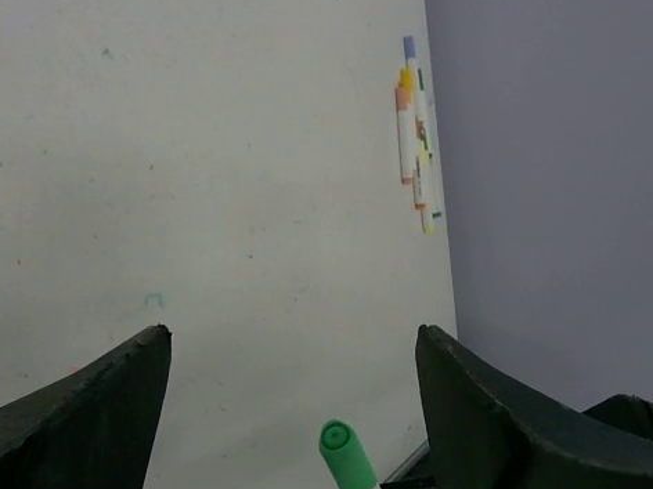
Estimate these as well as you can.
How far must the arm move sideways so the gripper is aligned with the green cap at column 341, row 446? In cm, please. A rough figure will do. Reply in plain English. Looks like 1 cm to the right.
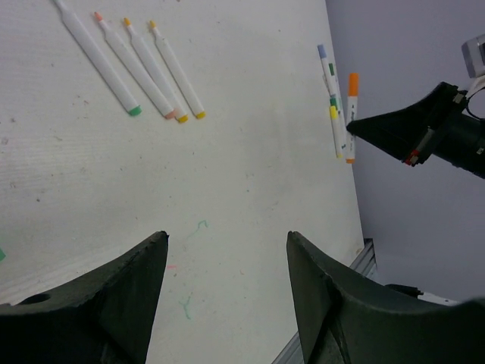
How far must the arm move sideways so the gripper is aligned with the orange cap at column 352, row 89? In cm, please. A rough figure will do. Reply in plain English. Looks like 15 cm to the right.
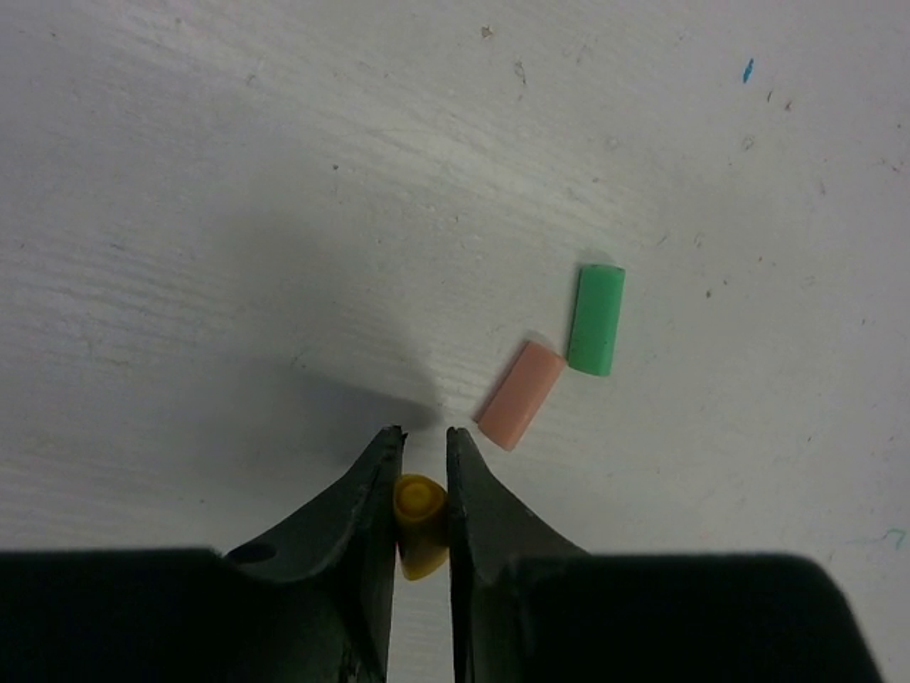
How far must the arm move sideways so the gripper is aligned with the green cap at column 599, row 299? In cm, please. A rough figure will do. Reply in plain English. Looks like 5 cm to the right.
